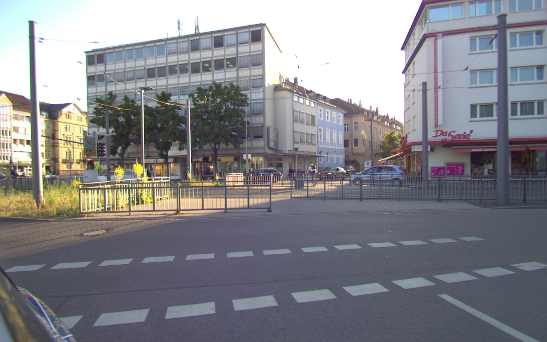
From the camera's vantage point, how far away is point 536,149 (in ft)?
69.3

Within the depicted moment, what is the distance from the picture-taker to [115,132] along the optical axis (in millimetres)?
36414

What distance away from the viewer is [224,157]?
121 feet

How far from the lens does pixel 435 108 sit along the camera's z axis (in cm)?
2483

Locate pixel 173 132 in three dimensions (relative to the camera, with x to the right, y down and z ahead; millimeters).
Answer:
(-11034, -4232, 32677)

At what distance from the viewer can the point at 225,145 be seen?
32.3 meters

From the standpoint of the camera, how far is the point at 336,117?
54522mm

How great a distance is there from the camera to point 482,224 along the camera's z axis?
263 inches

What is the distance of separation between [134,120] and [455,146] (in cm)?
3738

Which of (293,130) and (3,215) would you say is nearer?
(3,215)

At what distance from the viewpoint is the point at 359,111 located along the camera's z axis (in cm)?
6725

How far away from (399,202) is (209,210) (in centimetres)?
669

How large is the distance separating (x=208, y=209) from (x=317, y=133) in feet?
136

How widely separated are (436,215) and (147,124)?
3176cm

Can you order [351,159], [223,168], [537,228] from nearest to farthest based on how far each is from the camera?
[537,228] → [223,168] → [351,159]

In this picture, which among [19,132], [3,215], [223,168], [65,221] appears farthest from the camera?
[19,132]

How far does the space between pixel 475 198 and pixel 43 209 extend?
49.4 ft

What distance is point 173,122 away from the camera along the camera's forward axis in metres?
33.1

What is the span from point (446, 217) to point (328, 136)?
45437 mm

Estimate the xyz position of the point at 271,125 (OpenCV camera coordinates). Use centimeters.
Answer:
(37, -606, 4015)

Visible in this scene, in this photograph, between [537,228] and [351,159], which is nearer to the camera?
[537,228]

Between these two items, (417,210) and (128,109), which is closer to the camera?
(417,210)

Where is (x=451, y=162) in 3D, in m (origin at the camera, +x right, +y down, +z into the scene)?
(15.98, -0.67, 24.95)
